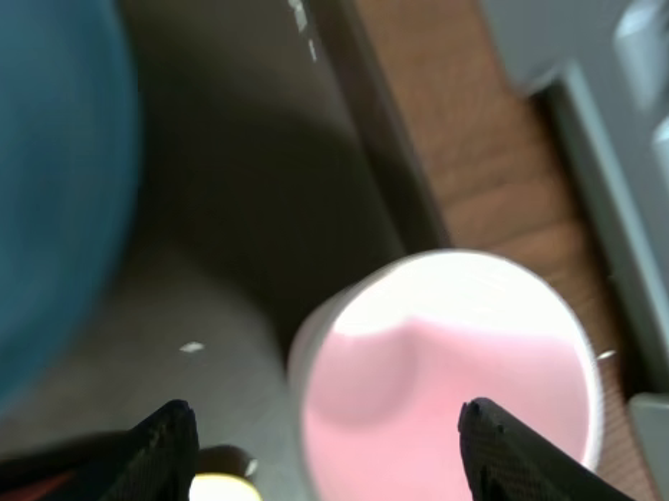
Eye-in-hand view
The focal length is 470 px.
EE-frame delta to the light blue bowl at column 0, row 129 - Left: 11.5 cm, up: 4.1 cm, forward: 9.7 cm
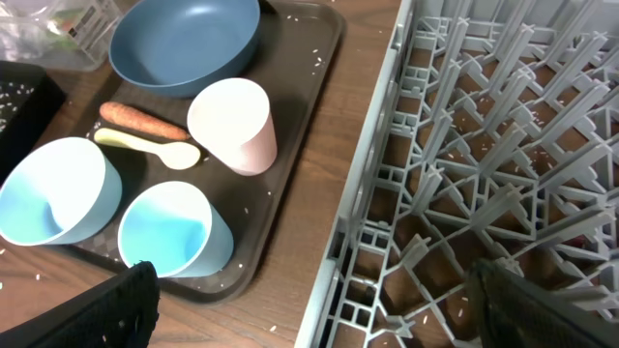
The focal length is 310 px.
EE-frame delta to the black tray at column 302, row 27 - Left: 0.9 cm, up: 7.4 cm, forward: 41.1 cm
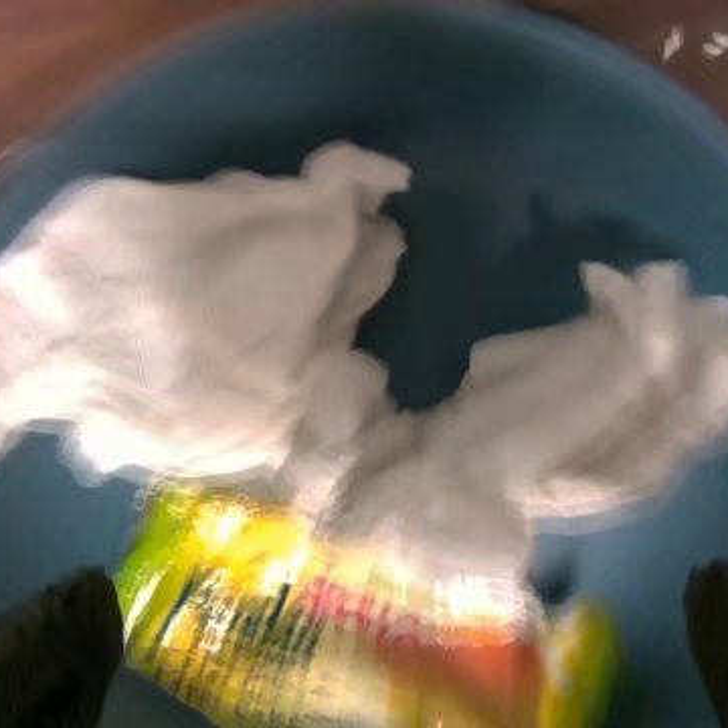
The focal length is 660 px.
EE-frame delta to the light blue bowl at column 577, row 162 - Right: 3.9 cm, up: 4.9 cm, forward: 7.8 cm
